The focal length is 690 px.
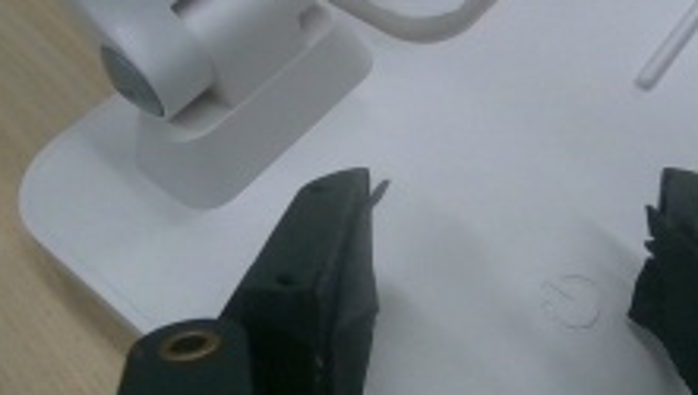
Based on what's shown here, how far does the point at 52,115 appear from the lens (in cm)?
16.9

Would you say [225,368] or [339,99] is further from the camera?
[339,99]

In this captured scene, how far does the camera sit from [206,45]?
0.366 ft

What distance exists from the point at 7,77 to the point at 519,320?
139mm

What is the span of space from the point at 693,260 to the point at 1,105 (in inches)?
6.22

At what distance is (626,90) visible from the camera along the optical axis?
12.9 cm

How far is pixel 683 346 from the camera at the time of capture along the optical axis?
0.079 meters

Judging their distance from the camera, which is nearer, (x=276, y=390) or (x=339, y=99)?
(x=276, y=390)

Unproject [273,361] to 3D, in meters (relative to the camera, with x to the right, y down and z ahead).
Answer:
(-0.007, 0.016, 0.071)

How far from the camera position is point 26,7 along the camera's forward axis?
194 millimetres

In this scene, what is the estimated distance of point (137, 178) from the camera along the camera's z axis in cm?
13.1

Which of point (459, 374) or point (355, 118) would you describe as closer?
point (459, 374)

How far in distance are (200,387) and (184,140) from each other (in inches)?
2.49

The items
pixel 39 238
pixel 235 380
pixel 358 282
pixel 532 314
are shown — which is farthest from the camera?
pixel 39 238

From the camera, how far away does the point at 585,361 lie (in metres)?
0.101

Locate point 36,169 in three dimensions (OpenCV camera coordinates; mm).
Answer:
(-56, -5, 135)

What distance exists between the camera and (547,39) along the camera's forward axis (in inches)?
5.45

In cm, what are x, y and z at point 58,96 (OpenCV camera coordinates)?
(-6.7, -2.4, 17.2)

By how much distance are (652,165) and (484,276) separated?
3.8 cm

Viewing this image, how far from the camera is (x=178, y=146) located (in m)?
0.120

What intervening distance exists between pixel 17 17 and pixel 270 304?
0.510ft

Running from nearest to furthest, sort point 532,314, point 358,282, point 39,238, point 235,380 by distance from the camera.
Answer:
point 235,380, point 358,282, point 532,314, point 39,238

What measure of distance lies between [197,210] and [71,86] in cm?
6.8
